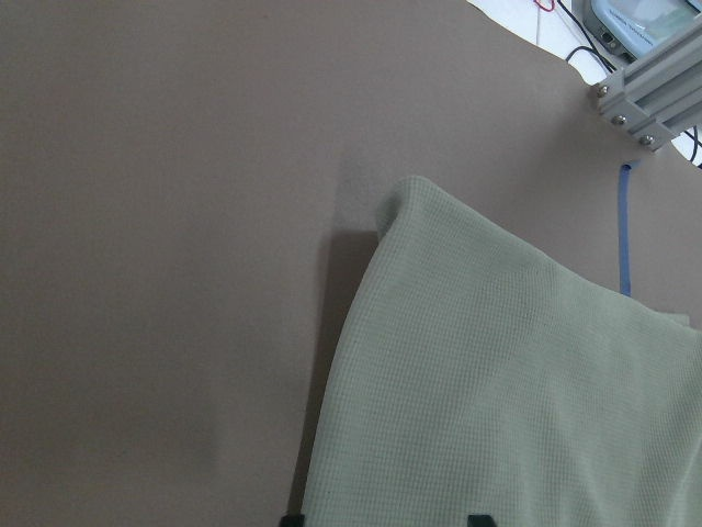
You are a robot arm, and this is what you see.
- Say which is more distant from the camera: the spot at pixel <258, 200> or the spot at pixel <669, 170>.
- The spot at pixel <669, 170>.
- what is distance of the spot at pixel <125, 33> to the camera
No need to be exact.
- Approx. 23 centimetres.
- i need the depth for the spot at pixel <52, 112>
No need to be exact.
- Approx. 20 centimetres.
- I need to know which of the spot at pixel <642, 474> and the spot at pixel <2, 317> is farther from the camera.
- The spot at pixel <642, 474>.
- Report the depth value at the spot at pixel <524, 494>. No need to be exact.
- Approx. 25 centimetres.
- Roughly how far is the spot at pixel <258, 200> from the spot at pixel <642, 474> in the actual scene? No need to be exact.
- Approx. 26 centimetres.
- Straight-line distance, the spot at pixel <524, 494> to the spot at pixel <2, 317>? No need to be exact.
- Approx. 23 centimetres.
